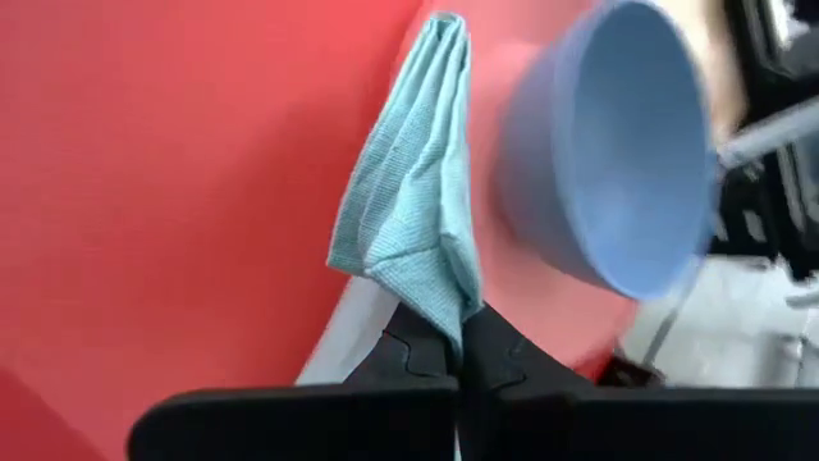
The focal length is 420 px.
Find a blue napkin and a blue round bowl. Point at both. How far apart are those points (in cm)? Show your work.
Blue napkin: pixel (402, 245), depth ~ 8.9 cm
Blue round bowl: pixel (607, 165), depth ~ 27.2 cm
Difference across the image ~ 13.9 cm
Depth difference = 27.2 - 8.9 = 18.3 cm
Total distance = sqrt(difference across the image**2 + depth difference**2) = sqrt(13.9**2 + 18.3**2) = 23.0 cm
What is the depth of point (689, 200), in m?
0.246
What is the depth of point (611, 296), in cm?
31.3
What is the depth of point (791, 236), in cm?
53.6
